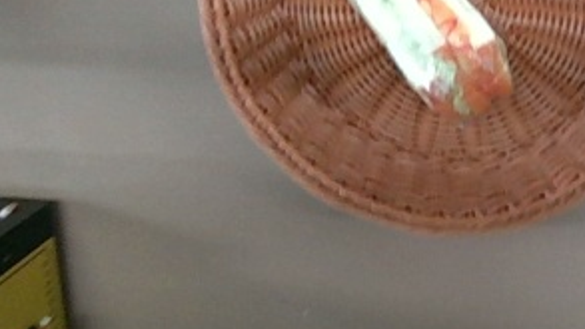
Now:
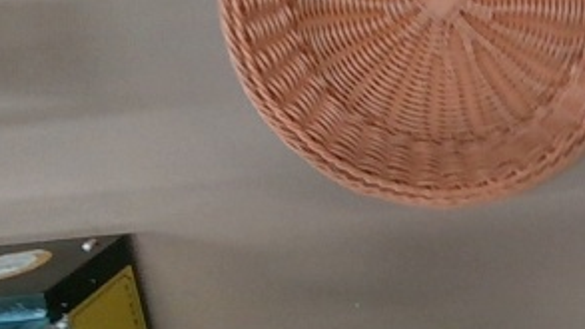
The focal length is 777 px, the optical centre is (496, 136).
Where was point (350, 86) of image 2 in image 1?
[334, 79]
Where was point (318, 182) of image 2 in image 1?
[281, 176]
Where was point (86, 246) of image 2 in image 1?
[4, 213]
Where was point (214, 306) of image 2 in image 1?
[144, 291]
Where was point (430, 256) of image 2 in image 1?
[394, 272]
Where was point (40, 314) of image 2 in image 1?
out of view
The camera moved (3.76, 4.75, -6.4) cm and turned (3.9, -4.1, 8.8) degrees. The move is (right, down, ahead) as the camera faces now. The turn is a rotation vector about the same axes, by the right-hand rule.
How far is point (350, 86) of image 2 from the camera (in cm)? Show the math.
Same point in image 1: (334, 79)
Lens distortion: small
Without the rotation = (334, 79) rotated by (-3.9, 4.1, -8.8) degrees = (389, 153)
Shift in y = 153 - 86 = 67 px
Pixels from centre = 153 - 136 = 17 px
Depth = (focal length × move down - pixels from centre × move ahead) / shift = (777 × 4.75 - 17 × (-6.4)) / 67 = (3690.75 - (-108.8)) / 67 = 3799.55 / 67 = 56.7 cm
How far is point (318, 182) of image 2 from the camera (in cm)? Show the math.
Same point in image 1: (281, 176)
Lens distortion: small
Without the rotation = (281, 176) rotated by (-3.9, 4.1, -8.8) degrees = (351, 256)
Shift in y = 256 - 182 = 74 px
Pixels from centre = 256 - 136 = 120 px
Depth = (focal length × move down - pixels from centre × move ahead) / shift = (777 × 4.75 - 120 × (-6.4)) / 74 = (3690.75 - (-768)) / 74 = 4458.75 / 74 = 60.3 cm
